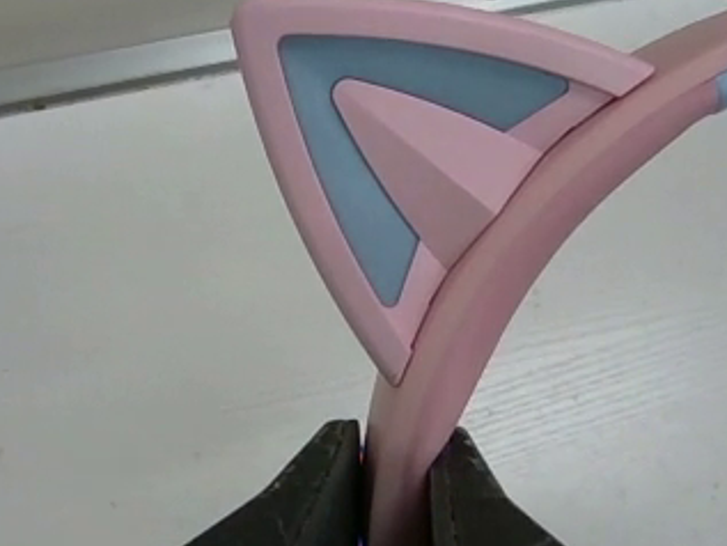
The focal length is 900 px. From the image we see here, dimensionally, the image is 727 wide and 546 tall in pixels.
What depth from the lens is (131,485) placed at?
43.0 cm

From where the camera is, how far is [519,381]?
0.457 m

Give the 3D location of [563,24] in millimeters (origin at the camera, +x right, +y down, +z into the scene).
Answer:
(118, -145, 530)

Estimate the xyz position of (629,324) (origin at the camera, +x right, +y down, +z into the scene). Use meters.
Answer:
(0.143, 0.028, 0.471)

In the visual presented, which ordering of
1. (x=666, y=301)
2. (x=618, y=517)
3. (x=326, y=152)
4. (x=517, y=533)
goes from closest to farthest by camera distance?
(x=517, y=533), (x=326, y=152), (x=618, y=517), (x=666, y=301)

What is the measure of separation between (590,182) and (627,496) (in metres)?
0.364

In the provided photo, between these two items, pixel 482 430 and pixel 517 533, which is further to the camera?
pixel 482 430

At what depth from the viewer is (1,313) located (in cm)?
45.4

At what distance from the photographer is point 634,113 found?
11.4cm

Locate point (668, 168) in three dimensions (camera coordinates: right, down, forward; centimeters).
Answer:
(17.4, -5.9, 50.4)

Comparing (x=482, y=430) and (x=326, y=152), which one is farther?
(x=482, y=430)

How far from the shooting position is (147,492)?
42.9 cm

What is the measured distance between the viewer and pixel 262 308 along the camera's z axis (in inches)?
18.19

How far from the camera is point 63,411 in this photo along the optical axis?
0.440 metres

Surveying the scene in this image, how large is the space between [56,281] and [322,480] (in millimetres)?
380

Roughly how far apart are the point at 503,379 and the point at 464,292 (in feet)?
1.141

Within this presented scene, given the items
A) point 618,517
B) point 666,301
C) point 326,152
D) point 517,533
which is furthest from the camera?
point 666,301

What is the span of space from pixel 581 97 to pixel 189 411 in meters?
0.358

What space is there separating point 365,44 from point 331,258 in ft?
0.088

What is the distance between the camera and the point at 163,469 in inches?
17.05

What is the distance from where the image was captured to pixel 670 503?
1.444ft
